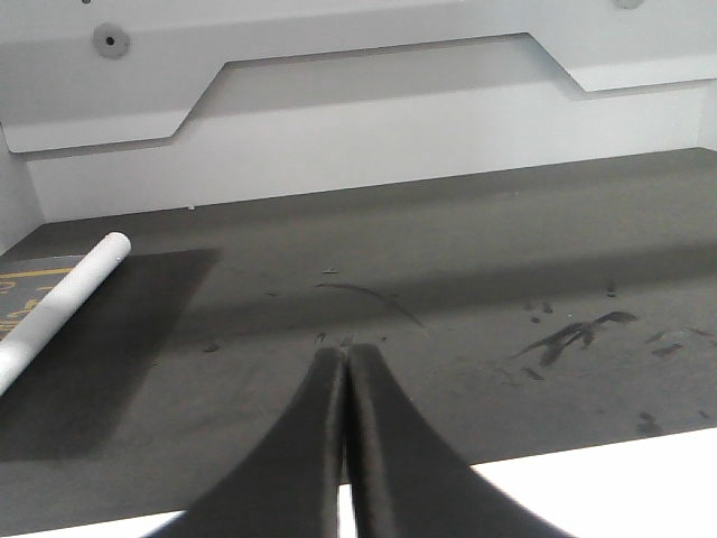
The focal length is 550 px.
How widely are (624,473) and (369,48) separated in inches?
29.88

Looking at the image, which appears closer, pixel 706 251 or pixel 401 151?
pixel 706 251

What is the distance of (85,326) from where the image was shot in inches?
23.26

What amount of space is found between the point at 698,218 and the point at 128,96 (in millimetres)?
852

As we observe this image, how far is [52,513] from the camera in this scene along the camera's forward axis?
13.78 inches

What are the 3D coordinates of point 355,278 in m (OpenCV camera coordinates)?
(0.013, 0.039, 0.642)

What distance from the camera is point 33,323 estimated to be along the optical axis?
0.530 meters

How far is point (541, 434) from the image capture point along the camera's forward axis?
37.6cm

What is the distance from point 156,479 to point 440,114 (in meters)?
0.789

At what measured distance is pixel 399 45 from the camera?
3.013 feet

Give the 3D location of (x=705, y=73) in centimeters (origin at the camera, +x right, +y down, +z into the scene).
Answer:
(64.2, -30.6, 98.9)

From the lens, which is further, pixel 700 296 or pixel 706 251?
pixel 706 251

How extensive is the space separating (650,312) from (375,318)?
9.94 inches

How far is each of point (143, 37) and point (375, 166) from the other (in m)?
0.436

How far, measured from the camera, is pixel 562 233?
713mm

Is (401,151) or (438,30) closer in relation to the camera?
(438,30)

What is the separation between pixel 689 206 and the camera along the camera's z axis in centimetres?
76.2

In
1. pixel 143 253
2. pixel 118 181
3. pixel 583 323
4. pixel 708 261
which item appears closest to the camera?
pixel 583 323

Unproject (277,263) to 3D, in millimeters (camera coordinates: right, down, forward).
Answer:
(-86, 24, 706)

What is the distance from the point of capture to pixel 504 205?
839 millimetres

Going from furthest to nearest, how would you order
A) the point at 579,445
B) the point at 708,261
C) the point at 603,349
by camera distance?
the point at 708,261 > the point at 603,349 > the point at 579,445

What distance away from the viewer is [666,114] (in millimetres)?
1033

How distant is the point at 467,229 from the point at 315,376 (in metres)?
0.685
